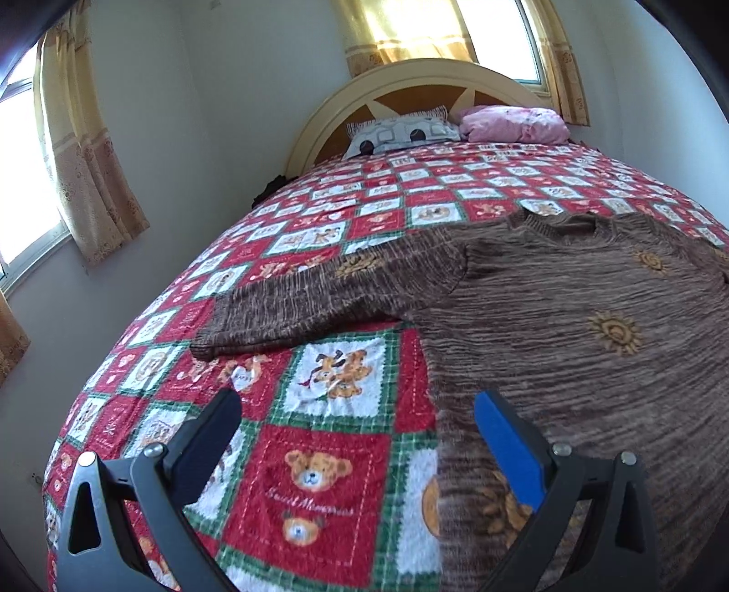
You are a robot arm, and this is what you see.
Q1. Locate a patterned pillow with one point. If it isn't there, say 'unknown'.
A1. (406, 132)

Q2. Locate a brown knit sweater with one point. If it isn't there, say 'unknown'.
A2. (570, 310)

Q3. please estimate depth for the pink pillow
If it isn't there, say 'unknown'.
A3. 94.5 centimetres

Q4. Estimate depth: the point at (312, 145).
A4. 153.5 centimetres

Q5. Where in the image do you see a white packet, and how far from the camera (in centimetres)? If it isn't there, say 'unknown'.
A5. unknown

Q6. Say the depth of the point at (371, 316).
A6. 24.8 centimetres

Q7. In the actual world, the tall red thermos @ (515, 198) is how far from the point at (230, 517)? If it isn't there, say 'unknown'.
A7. unknown

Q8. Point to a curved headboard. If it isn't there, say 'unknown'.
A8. (410, 78)

